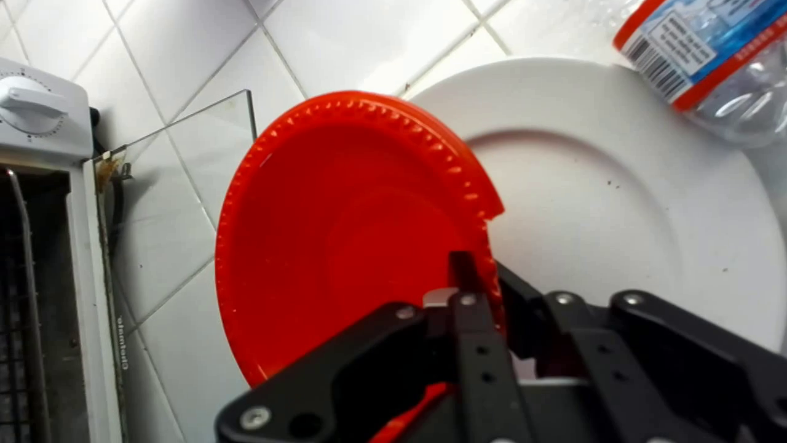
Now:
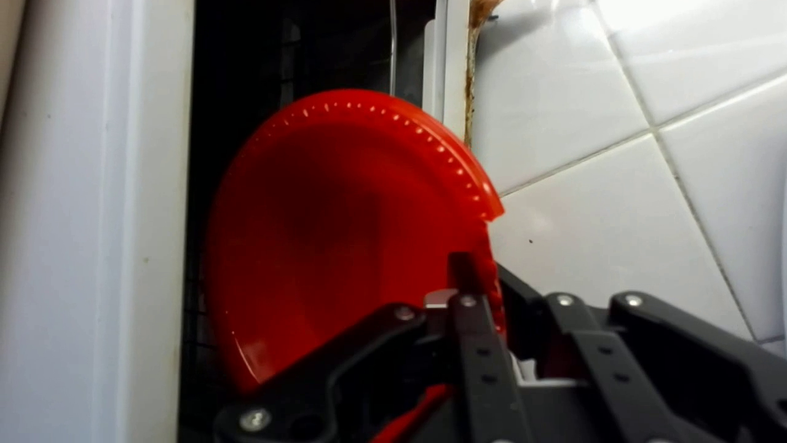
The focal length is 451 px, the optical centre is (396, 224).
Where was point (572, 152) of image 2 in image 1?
[187, 270]
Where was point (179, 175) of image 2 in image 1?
out of view
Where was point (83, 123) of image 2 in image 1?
out of view
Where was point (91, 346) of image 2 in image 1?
out of view
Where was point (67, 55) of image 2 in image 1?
out of view
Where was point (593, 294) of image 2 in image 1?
[214, 376]
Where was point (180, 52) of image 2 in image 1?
out of view
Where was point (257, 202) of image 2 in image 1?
out of view
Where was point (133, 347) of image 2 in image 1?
out of view
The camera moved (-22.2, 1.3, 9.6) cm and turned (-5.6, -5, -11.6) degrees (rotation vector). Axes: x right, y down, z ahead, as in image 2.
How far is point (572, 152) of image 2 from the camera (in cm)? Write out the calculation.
In image 1: (187, 270)
Lens distortion: small
Without the rotation = (187, 270) rotated by (5.6, 5, 11.6) degrees = (233, 188)
Disparity in x = 233 - 572 = -339 px
Pixels from centre = 233 - 396 = -163 px
Depth = (focal length × move right - pixels from centre × move ahead) / disparity = (451 × (-22.2) - (-163) × 9.6) / (-339) = (-10012.2 - (-1564.8)) / (-339) = -8447.4 / (-339) = 24.9 cm
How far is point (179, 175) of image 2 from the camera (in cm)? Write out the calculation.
In image 1: out of view, so can't triangulate
Depth by eye ≈ 11.8 cm
